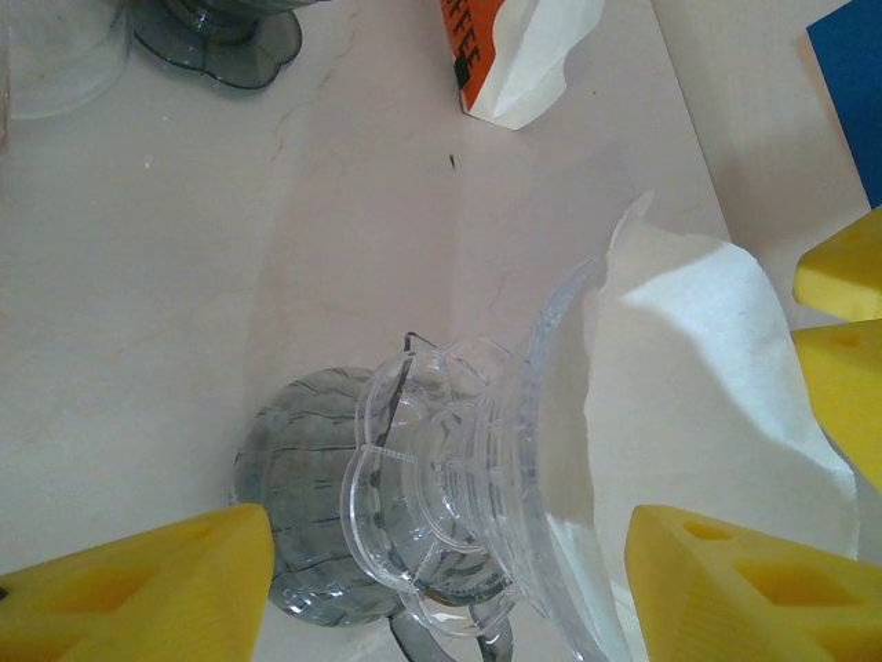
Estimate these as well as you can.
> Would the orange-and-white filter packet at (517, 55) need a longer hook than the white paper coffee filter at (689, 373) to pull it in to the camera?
yes
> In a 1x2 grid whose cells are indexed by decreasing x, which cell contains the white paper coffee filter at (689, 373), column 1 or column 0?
column 0
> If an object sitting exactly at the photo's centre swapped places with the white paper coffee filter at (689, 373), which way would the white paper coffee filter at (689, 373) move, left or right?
left
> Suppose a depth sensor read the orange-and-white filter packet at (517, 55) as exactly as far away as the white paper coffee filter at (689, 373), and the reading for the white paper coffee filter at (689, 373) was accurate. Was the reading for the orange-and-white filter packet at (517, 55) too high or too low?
too low
